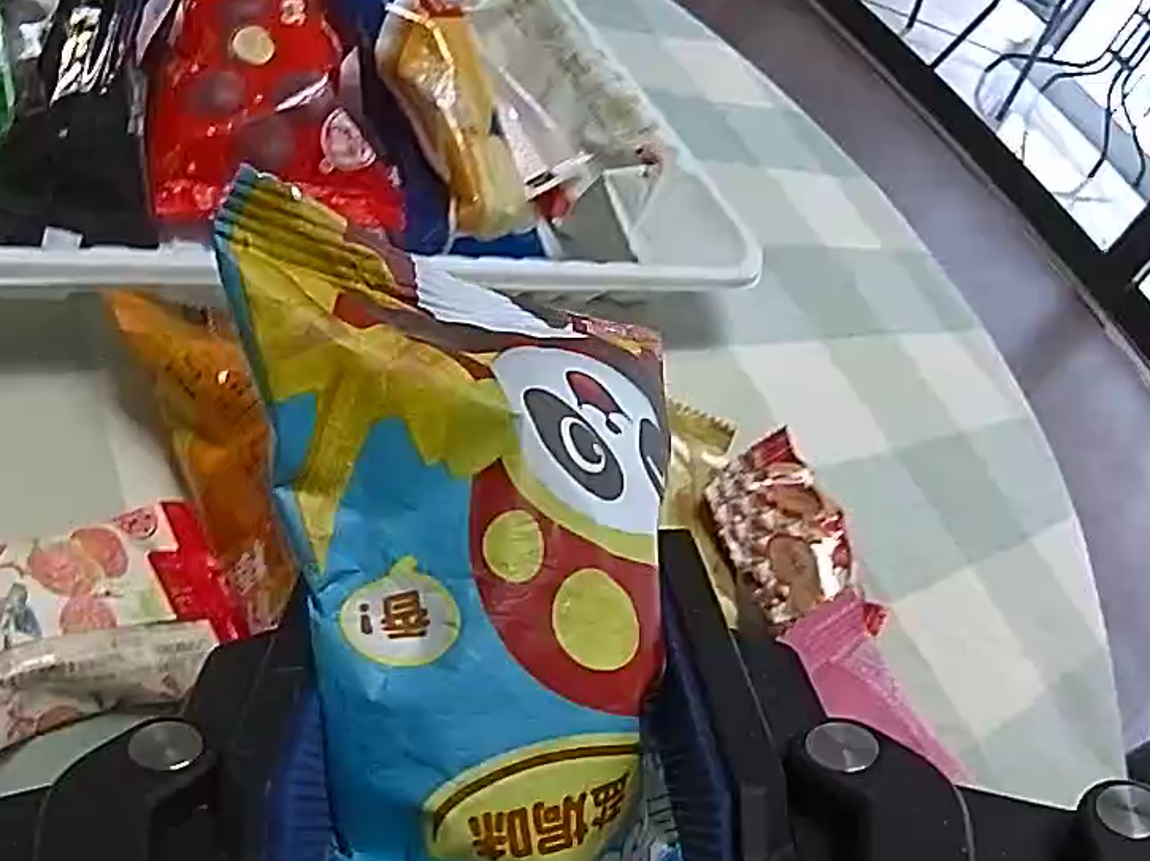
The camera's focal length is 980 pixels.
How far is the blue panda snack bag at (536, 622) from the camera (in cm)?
9.5
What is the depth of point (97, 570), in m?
0.171
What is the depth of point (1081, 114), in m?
3.110
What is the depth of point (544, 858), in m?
0.084
